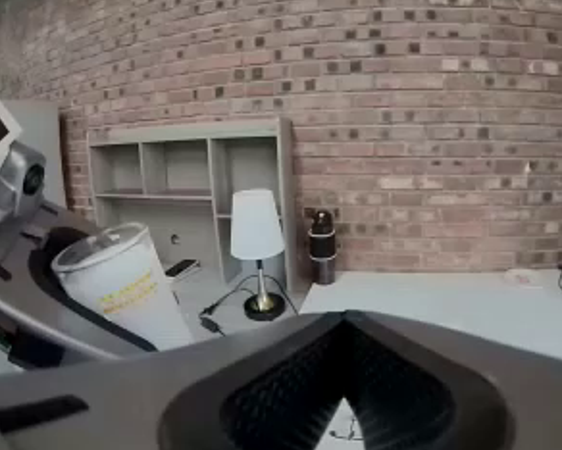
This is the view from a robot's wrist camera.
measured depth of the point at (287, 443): 8.8 centimetres
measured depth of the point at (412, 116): 84.3 centimetres
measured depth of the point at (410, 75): 80.3 centimetres
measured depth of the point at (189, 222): 124.2 centimetres
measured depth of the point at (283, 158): 92.6 centimetres
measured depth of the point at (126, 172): 126.7 centimetres
